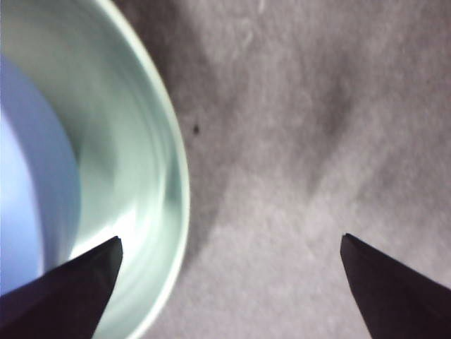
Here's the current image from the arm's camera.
For the gripper to avoid the bowl at pixel [21, 177], is the correct image-space direction down or up?
Down.
right or left: gripper position relative to the bowl at pixel [21, 177] in the photo?
Right.
Could the fingertips reach the plate at pixel [133, 177] only by traveling more than 2 centimeters in a straight line?
Yes.
For the bowl at pixel [21, 177] to reach the plate at pixel [133, 177], which depth direction relative to the camera is needed: farther or closer?
Farther.
